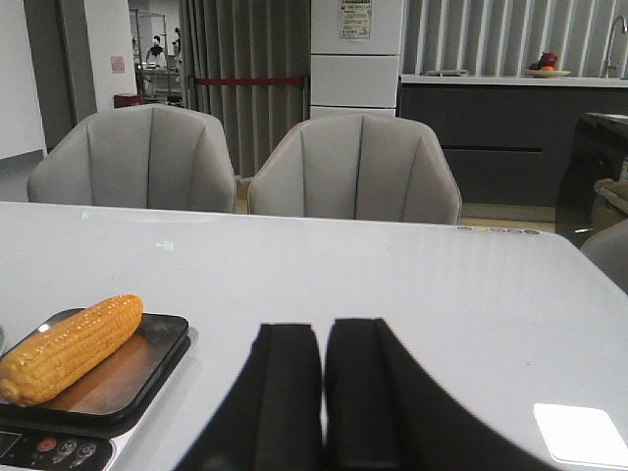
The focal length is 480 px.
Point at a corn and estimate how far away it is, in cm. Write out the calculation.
Pixel: (51, 358)
Edge pixels: (54, 324), (88, 370)
Size in the image = sqrt((88 - 54)^2 + (370 - 324)^2) = 57 px
Physical size: about 4.4 cm
Depth = focal length * physical size / size in the image = 480 * 4.4 / 57 = 37.1 cm
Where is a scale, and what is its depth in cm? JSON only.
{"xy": [79, 431], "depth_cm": 34.6}
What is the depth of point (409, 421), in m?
0.079
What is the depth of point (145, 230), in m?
0.829
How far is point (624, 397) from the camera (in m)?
0.427
